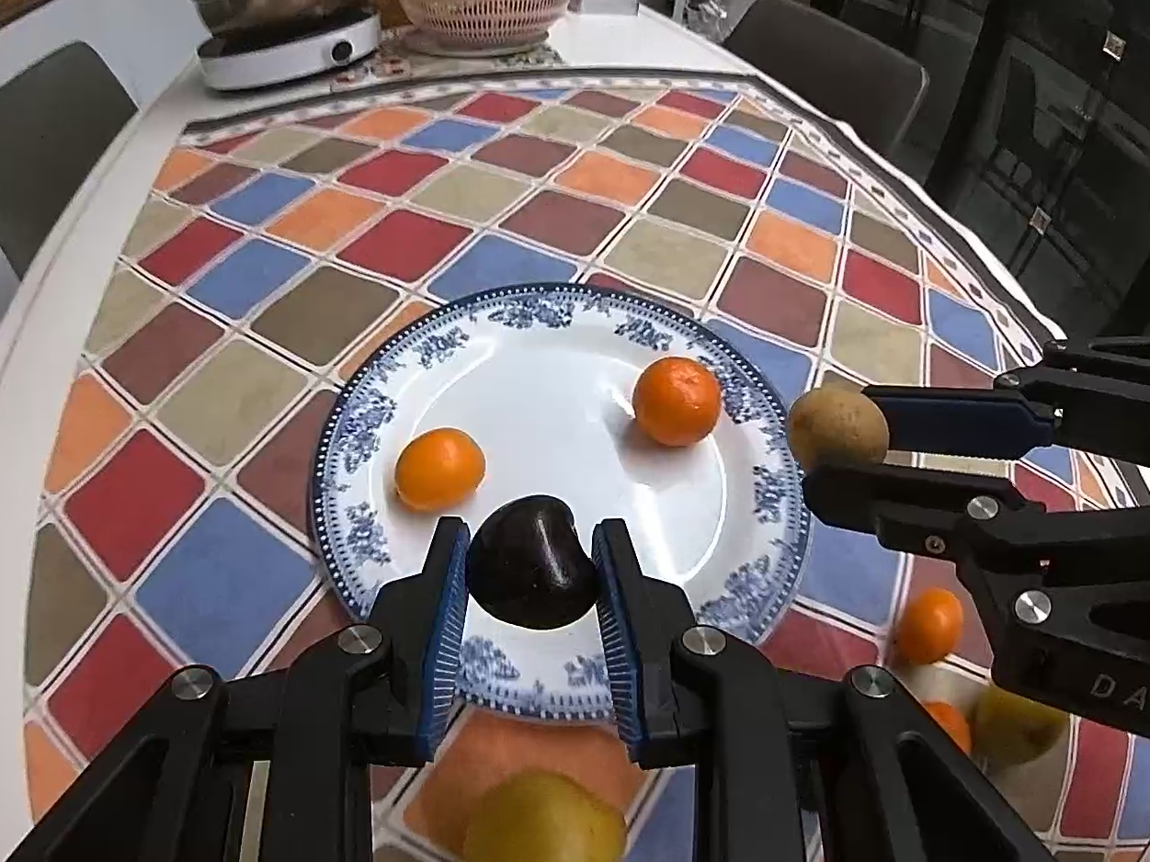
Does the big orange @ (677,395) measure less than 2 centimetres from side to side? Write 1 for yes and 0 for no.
0
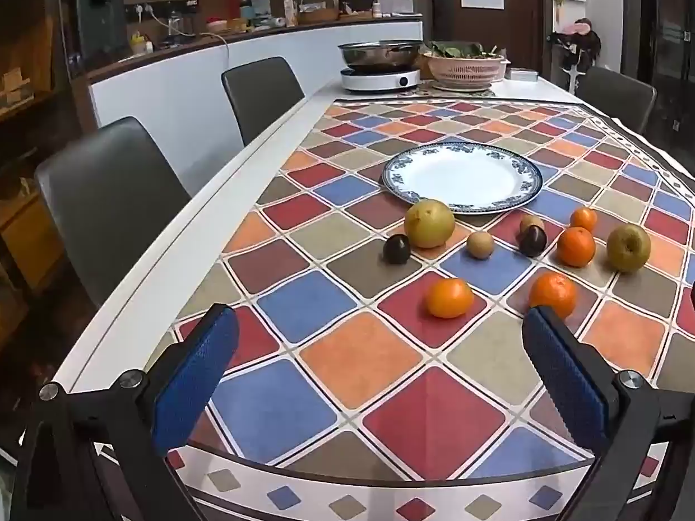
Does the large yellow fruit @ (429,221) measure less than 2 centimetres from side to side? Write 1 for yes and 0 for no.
0
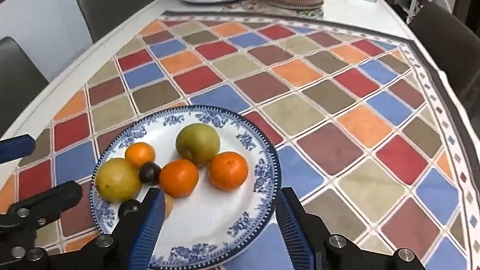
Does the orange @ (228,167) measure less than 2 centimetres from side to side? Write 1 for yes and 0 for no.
0
